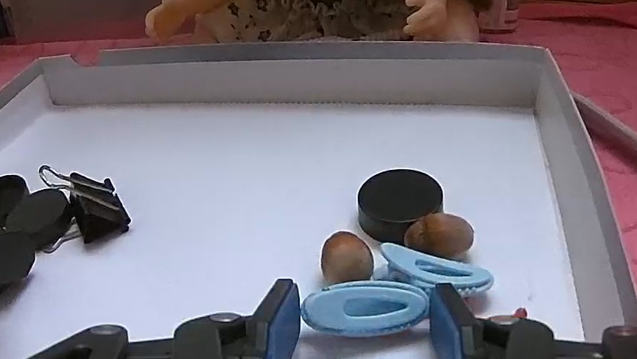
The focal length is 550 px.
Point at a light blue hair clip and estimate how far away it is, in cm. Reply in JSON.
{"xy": [355, 309], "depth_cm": 15.9}
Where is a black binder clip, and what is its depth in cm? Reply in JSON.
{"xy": [102, 215], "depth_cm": 20.9}
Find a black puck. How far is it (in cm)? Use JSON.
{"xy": [396, 196], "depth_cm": 20.7}
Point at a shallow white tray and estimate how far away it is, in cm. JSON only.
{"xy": [236, 156], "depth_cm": 25.6}
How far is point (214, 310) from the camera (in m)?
0.183
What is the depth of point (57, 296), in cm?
18.7
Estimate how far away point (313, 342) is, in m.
0.171
